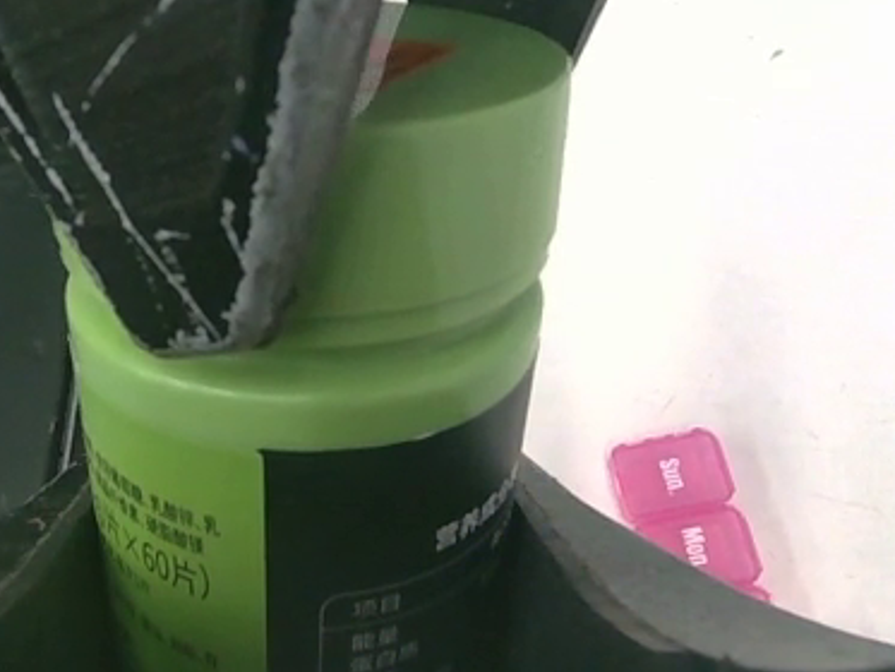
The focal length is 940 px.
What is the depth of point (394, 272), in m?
0.077
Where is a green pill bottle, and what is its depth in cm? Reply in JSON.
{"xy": [303, 493], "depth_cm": 8.6}
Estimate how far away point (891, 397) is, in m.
0.357
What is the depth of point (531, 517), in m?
0.106
